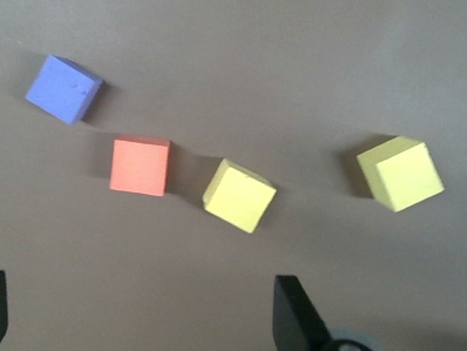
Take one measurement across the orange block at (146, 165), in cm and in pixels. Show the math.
Real span ~ 6.3 cm
Edge pixels: (113, 162), (167, 168)
Apparent span = sqrt((167 - 113)**2 + (168 - 162)**2) = 54 px
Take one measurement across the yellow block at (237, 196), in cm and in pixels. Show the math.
Real span ~ 6.3 cm
Edge pixels: (225, 219), (251, 172)
Apparent span = sqrt((251 - 225)**2 + (219 - 172)**2) = 54 px
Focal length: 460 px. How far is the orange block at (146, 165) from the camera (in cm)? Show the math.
Distance from the camera = focal length * real span / apparent span = 460 * 6.3 / 54 = 53.7 cm
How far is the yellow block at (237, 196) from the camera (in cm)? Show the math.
Distance from the camera = focal length * real span / apparent span = 460 * 6.3 / 54 = 53.7 cm
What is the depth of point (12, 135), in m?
0.588
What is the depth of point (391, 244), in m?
0.594
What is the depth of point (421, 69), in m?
0.567
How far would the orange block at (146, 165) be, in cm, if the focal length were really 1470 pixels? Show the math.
Distance from the camera = focal length * real span / apparent span = 1470 * 6.3 / 54 = 171.5 cm
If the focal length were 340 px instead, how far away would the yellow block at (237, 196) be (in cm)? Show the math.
Distance from the camera = focal length * real span / apparent span = 340 * 6.3 / 54 = 39.7 cm
